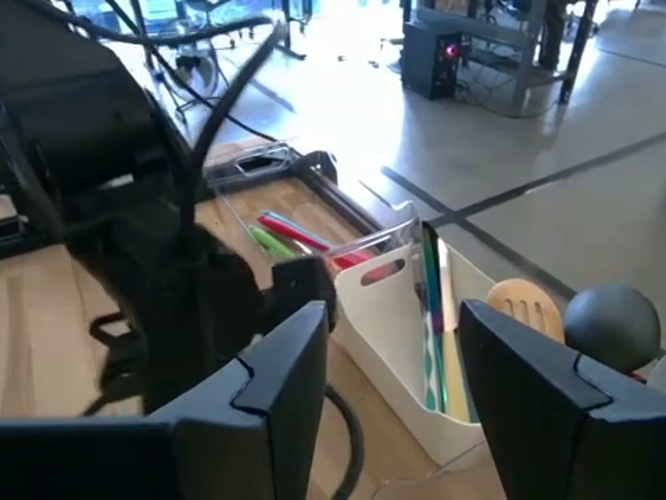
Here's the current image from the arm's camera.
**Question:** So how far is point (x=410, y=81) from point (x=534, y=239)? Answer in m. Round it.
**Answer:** About 2.0 m.

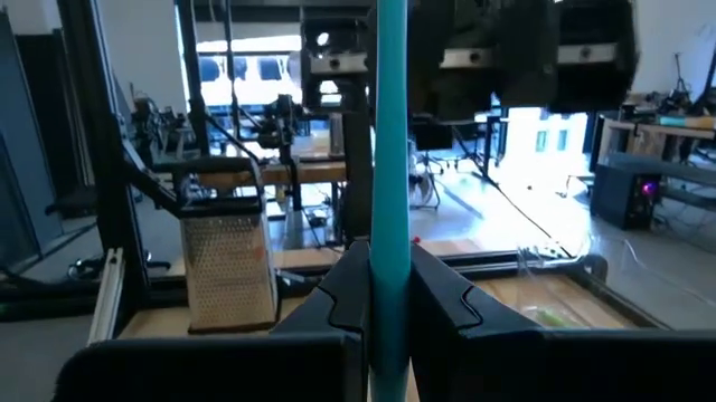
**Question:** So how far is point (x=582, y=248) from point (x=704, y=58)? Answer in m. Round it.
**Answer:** About 4.4 m.

